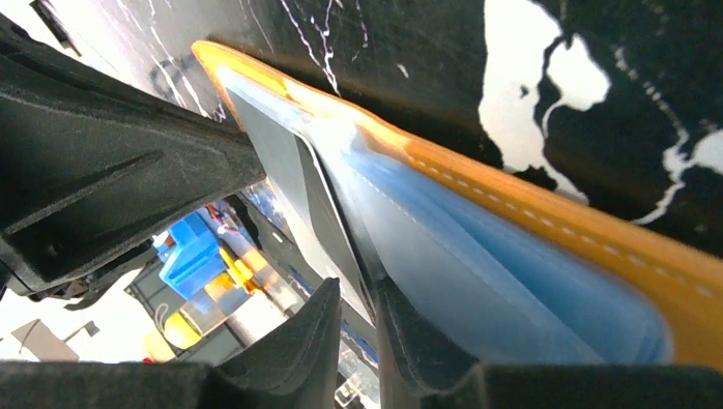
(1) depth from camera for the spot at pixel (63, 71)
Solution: The distance from the camera to the spot at pixel (63, 71) comes out to 13.5 cm.
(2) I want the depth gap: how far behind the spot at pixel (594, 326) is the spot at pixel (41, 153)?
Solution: Taking the spot at pixel (594, 326) as the reference, the spot at pixel (41, 153) is farther away by 7.2 cm.
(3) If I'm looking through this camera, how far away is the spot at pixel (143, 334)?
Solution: The spot at pixel (143, 334) is at a depth of 228.8 cm.
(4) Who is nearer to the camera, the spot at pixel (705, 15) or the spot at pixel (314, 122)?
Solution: Measured from the camera, the closer of the spot at pixel (705, 15) and the spot at pixel (314, 122) is the spot at pixel (705, 15).
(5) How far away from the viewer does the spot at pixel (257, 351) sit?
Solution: From the lens, the spot at pixel (257, 351) is about 8.2 cm away.
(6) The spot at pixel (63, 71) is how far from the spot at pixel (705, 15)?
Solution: The straight-line distance between the spot at pixel (705, 15) and the spot at pixel (63, 71) is 15.4 cm.
